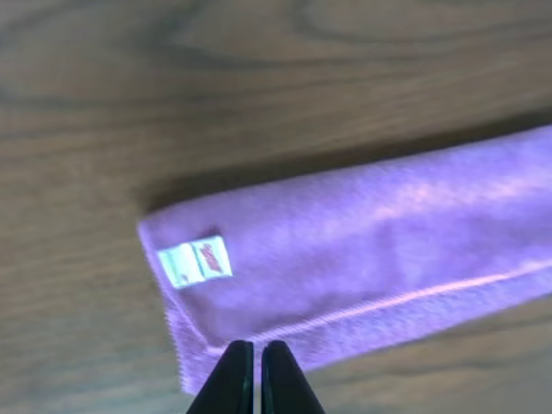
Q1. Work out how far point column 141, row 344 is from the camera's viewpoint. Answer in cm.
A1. 24.1 cm

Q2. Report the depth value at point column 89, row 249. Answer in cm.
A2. 24.4 cm

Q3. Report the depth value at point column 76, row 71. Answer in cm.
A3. 25.9 cm

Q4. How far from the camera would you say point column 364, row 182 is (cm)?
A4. 25.5 cm

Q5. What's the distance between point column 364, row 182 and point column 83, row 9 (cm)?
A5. 19.8 cm

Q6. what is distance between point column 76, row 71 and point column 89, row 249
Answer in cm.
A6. 10.6 cm

